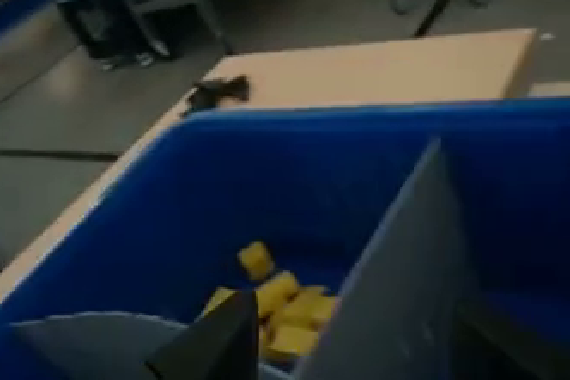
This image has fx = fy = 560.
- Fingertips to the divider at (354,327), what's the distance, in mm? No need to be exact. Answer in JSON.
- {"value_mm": 243}
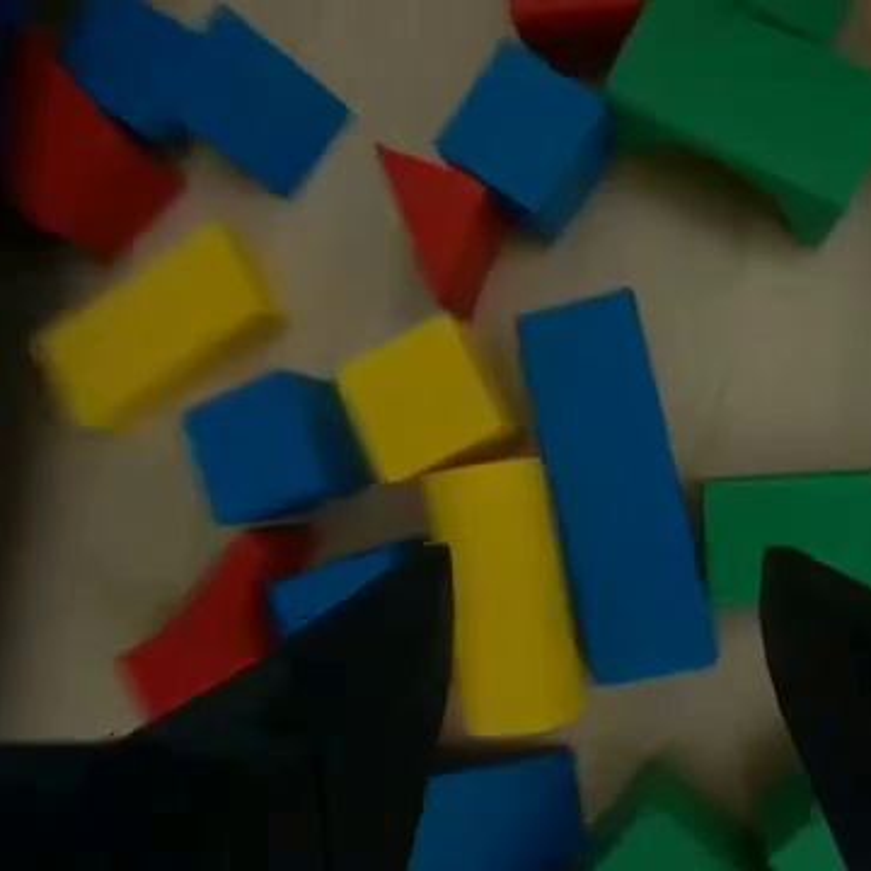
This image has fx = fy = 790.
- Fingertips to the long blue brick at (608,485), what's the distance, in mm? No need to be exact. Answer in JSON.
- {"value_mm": 75}
